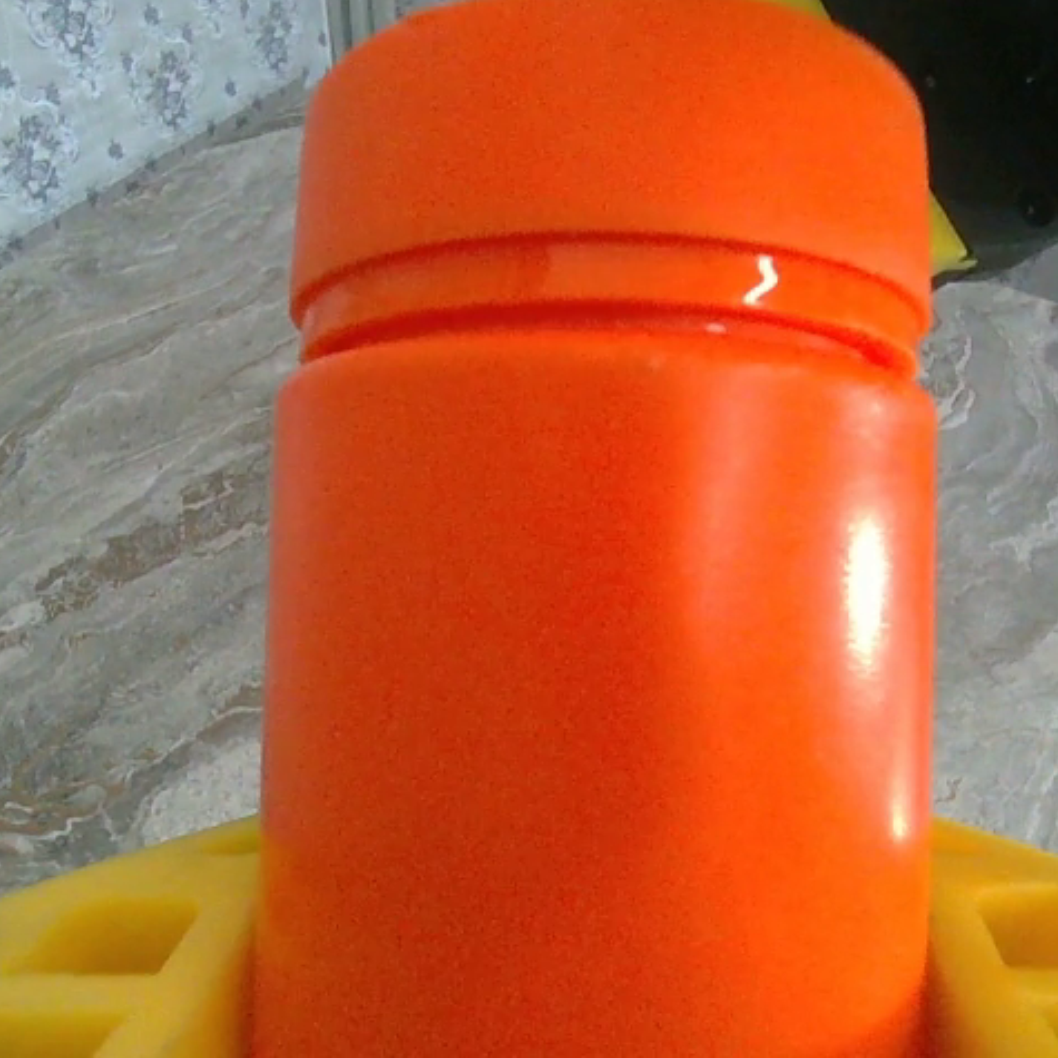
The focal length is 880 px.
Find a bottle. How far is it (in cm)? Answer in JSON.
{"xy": [595, 762], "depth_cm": 5.0}
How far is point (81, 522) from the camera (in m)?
0.38
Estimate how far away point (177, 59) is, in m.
0.58
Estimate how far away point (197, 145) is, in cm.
60.9
